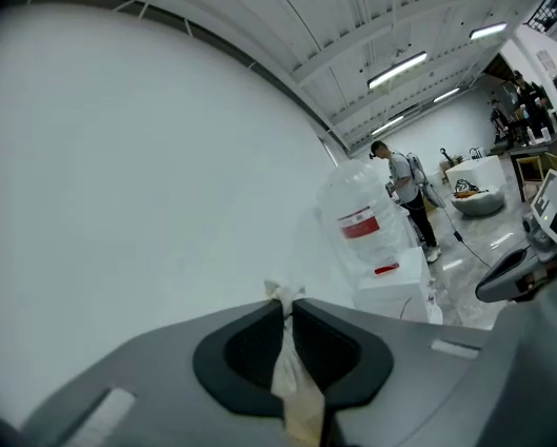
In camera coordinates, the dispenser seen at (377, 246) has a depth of 55.7 cm.
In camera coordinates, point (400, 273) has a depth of 52.3 cm.
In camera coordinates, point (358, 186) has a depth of 56.8 cm.
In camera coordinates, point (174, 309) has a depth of 21.4 cm.
